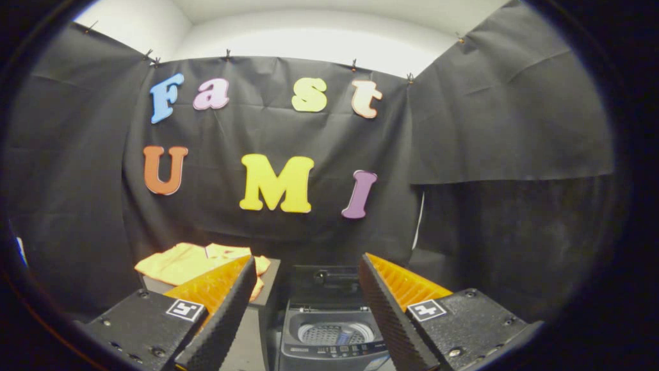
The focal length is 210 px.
what depth is the folded yellow garment at (187, 263) at
Use a full sentence. -> The distance between the lens and the folded yellow garment at (187, 263) is 0.466 m.
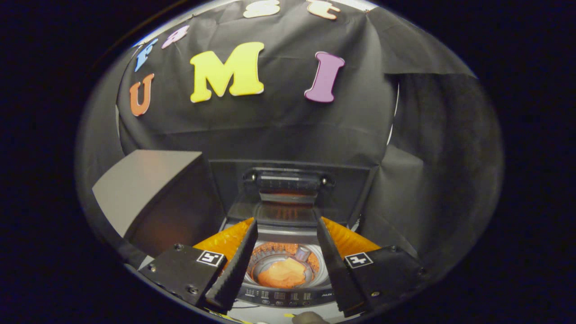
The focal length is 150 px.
what depth is point (388, 126) at
Use a full sentence. -> The distance between the lens and point (388, 126) is 0.540 m.
